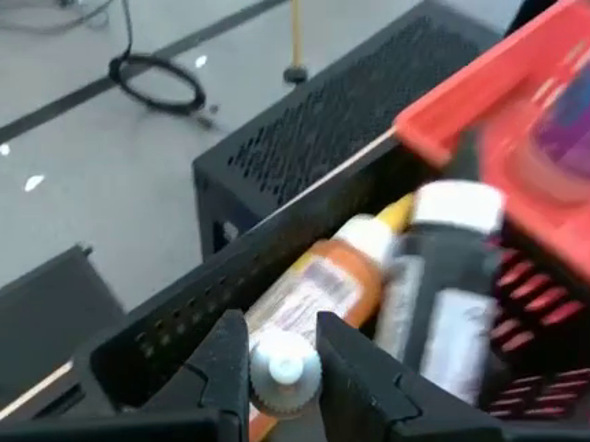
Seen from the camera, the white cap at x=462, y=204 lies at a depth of 14.9 centimeters.
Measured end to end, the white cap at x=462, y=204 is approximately 2.9 centimeters.
